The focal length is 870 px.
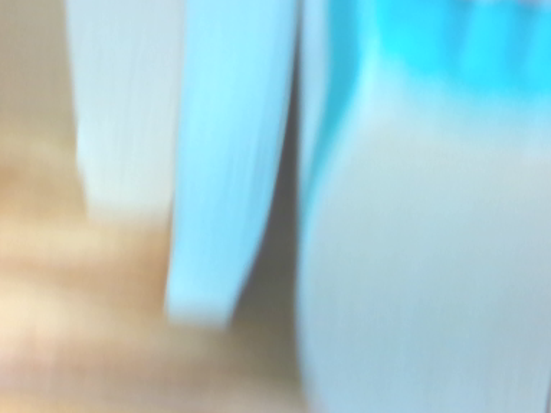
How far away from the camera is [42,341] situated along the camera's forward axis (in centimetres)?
15.6

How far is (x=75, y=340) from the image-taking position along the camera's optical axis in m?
0.158

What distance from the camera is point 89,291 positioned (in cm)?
16.3

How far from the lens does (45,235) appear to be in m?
0.165

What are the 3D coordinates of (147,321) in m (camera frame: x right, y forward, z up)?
(-0.024, 0.164, -0.022)

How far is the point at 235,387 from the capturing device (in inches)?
6.51

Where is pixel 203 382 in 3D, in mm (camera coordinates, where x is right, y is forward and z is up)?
(-13, 164, -33)

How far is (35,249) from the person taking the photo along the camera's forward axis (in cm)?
16.3

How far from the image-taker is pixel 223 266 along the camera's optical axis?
151 mm

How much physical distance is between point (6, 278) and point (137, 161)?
3.3 centimetres

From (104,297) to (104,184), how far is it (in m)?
0.021

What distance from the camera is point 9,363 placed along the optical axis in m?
0.154

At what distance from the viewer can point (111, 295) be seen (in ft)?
0.537

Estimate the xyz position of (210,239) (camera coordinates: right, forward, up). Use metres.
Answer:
(-0.011, 0.144, -0.006)
